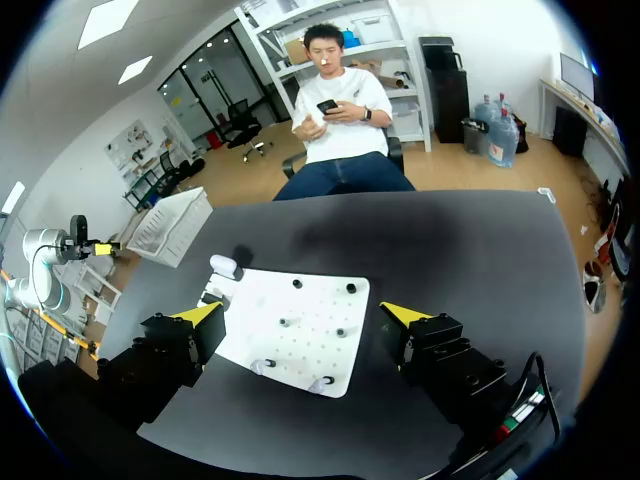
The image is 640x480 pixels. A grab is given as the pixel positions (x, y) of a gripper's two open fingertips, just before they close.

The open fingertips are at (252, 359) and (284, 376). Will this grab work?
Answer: Yes

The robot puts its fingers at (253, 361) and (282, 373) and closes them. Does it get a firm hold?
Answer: Yes

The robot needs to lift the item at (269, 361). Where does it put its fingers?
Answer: [[261, 390], [271, 343]]

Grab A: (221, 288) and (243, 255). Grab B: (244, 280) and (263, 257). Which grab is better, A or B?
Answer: A

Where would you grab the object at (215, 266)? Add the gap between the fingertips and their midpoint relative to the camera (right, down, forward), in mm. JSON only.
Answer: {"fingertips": [[221, 288], [237, 254]], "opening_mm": 72, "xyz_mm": [-141, 68, 361]}

